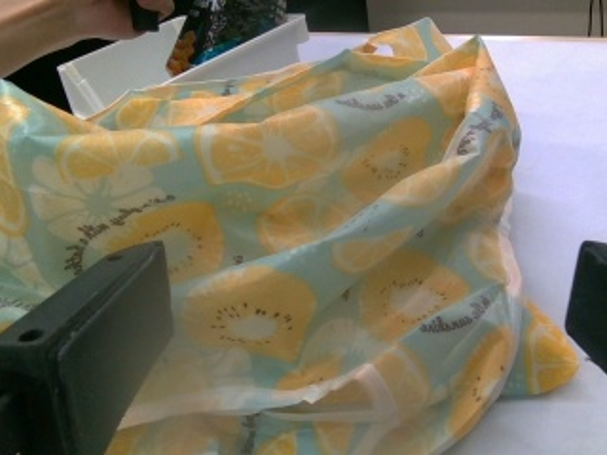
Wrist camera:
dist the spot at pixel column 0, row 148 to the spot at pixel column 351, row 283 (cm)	12.4
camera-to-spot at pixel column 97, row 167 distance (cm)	13.2
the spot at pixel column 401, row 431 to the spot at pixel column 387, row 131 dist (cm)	11.7
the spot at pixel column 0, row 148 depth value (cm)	13.8
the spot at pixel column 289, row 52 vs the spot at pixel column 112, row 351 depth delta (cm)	35.8
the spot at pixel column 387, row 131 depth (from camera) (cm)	15.8
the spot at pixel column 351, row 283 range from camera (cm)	14.9
